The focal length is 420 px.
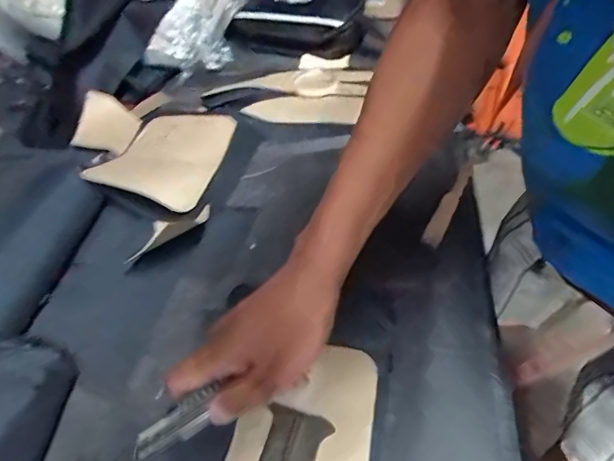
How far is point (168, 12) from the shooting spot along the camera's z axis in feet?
2.40

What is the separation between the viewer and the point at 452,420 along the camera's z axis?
0.39 meters

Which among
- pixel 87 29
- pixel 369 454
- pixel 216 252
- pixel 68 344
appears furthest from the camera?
pixel 87 29

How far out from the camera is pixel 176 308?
48.7 cm

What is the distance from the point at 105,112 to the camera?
70.3cm

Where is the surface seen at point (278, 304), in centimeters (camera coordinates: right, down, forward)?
(-1.9, 5.0, 28.3)

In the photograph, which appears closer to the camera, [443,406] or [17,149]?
[443,406]

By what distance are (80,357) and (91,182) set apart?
0.745 feet

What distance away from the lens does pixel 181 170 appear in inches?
25.37

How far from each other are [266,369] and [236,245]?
26.1 centimetres

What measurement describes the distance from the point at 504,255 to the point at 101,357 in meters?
0.58

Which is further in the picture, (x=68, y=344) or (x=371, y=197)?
(x=68, y=344)

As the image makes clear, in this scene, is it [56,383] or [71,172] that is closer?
[56,383]

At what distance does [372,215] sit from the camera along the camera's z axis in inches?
11.98

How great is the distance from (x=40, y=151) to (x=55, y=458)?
1.817 feet

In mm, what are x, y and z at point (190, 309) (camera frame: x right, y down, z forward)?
(-132, 90, 480)

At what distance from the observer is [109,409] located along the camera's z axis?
405mm

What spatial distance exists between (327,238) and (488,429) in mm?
253

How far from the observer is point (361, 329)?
425mm

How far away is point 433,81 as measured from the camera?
30.5 cm

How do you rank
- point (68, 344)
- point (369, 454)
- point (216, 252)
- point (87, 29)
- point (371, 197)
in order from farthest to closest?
point (87, 29) → point (216, 252) → point (68, 344) → point (369, 454) → point (371, 197)

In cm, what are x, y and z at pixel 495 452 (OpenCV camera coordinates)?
(16.7, 19.7, 37.4)

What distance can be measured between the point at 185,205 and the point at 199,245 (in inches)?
4.65
